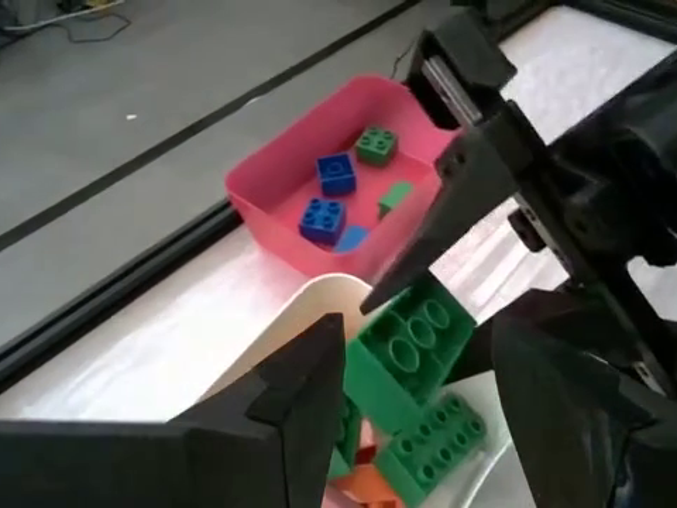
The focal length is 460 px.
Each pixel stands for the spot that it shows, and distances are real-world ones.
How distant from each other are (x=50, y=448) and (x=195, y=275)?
0.360 meters

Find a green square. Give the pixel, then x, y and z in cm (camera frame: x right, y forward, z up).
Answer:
(377, 143), at (3.7, 43.0, 10.4)

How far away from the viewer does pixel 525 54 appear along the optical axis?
0.546 meters

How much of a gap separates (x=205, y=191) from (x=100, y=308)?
1357mm

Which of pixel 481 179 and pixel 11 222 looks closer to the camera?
pixel 481 179

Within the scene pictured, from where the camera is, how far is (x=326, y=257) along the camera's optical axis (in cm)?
30.9

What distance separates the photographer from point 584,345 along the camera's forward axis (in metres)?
0.166

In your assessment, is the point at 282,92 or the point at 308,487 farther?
the point at 282,92

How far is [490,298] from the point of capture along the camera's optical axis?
34.9 centimetres

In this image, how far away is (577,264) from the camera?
0.565ft

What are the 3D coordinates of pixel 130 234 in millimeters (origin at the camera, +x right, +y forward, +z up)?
(-691, 1556, 63)

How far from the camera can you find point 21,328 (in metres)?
1.361

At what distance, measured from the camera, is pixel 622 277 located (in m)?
0.169

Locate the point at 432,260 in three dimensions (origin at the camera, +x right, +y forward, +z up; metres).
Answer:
(0.036, 0.173, -0.002)

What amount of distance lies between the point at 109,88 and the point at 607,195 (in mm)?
2335

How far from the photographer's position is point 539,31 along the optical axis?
0.574 meters

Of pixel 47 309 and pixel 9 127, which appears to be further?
pixel 9 127

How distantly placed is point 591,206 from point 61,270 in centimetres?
164.3

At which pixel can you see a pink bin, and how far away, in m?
(282, 162), 0.391 m
